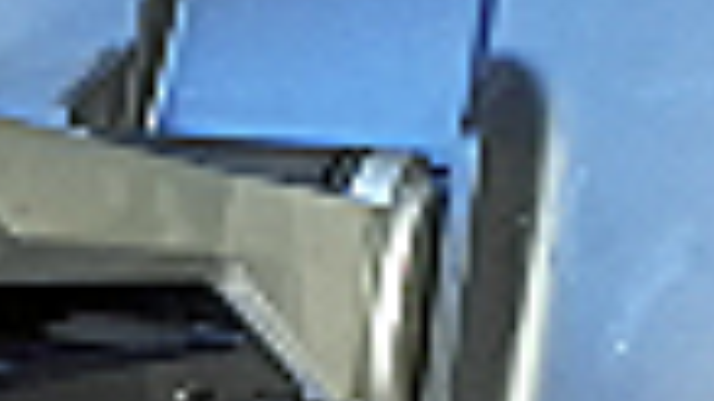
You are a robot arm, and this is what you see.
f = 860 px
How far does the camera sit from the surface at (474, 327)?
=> About 377 millimeters from the camera.
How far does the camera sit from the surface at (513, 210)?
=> About 388 millimeters from the camera.
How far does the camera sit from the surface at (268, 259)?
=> About 254 millimeters from the camera.
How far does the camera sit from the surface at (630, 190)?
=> About 378 millimeters from the camera.
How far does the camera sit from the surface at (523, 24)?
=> About 408 millimeters from the camera.
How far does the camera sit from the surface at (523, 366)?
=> About 373 millimeters from the camera.
